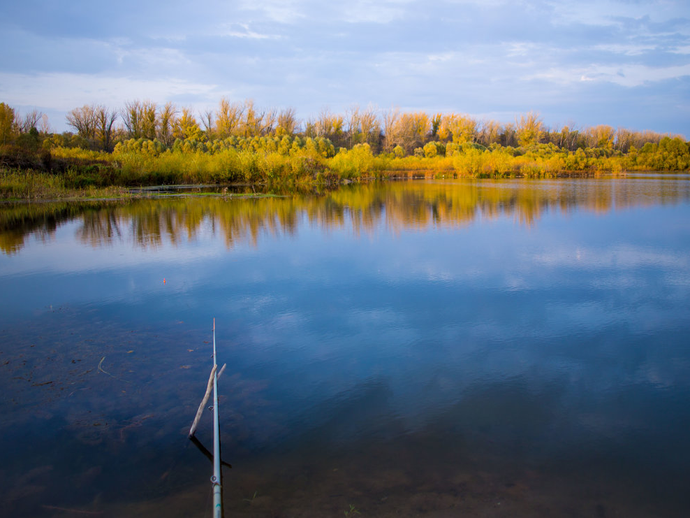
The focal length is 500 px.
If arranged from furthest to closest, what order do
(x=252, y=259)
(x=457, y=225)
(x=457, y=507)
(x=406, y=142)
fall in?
1. (x=406, y=142)
2. (x=457, y=225)
3. (x=252, y=259)
4. (x=457, y=507)

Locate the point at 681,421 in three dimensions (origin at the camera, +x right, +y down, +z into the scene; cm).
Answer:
(184, 89, 268)

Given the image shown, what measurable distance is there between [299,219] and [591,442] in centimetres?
909

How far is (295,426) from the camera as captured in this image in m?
2.74

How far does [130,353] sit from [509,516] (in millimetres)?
2848

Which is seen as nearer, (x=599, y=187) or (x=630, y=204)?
(x=630, y=204)

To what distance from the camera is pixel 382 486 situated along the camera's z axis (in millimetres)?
2254

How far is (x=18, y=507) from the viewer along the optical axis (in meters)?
2.25

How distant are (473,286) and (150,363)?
3.27 metres

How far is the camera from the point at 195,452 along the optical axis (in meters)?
2.56

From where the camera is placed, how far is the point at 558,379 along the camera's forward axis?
3.17 meters

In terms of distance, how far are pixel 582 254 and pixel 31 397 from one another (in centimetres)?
639

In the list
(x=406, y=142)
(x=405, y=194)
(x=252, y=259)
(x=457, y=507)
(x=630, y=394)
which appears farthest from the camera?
(x=406, y=142)

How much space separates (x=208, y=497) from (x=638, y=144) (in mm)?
76778

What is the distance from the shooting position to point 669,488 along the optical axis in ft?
7.21

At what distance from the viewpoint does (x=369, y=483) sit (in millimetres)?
2279

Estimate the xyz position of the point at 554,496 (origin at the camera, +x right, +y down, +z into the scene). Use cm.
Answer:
(91, 103, 215)

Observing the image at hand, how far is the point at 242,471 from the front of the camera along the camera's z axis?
7.86 ft

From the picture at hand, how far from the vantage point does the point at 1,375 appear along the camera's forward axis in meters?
3.44

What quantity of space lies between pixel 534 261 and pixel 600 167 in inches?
1338

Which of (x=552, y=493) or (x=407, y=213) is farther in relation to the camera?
(x=407, y=213)

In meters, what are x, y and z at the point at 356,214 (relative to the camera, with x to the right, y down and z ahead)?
(0.28, -1.04, 11.79)

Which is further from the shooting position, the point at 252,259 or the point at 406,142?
the point at 406,142
